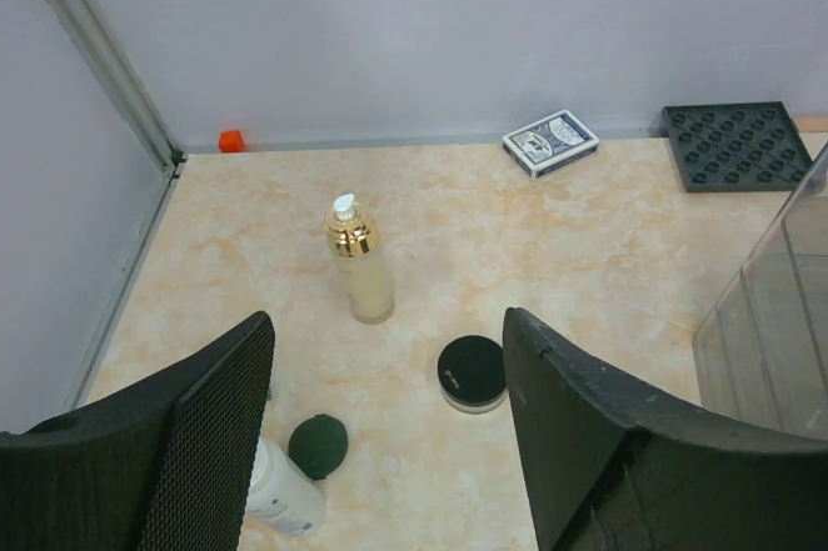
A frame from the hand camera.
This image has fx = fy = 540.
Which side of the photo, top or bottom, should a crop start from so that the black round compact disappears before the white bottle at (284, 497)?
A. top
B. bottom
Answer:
A
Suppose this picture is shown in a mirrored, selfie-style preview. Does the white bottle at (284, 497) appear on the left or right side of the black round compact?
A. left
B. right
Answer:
B
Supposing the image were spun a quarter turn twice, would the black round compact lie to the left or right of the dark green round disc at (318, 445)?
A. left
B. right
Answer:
A
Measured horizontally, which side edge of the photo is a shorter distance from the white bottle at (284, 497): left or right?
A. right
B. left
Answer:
B
